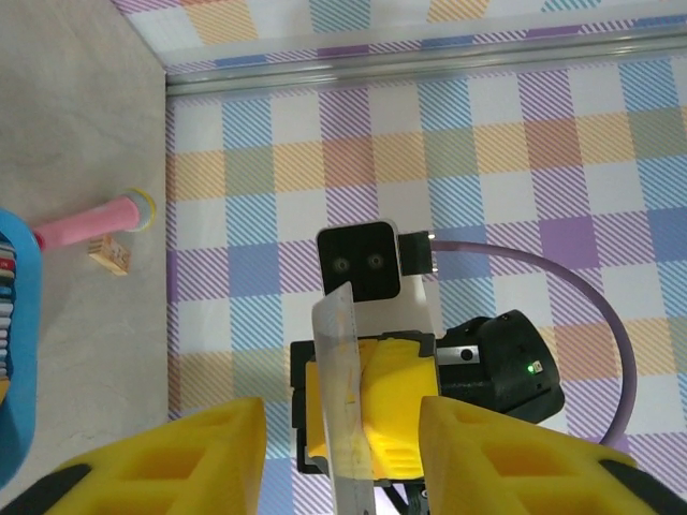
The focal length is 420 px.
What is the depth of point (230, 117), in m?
0.760
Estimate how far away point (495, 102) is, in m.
0.744
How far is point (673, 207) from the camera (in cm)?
71.1
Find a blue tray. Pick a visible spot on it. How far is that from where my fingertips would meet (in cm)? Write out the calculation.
Where the fingertips would meet: pixel (341, 418), depth ≈ 9.3 cm
Blue tray: pixel (17, 410), depth ≈ 30.4 cm
Ahead = object depth − fingertip depth = 30.4 − 9.3 = 21.1 cm
Right of the fingertips ≈ -23.4 cm
Down from the fingertips ≈ 7.5 cm
Straight-line distance = √(ahead² + right² + down²) = √(21.1² + (-23.4)² + 7.5²) = 32.4 cm
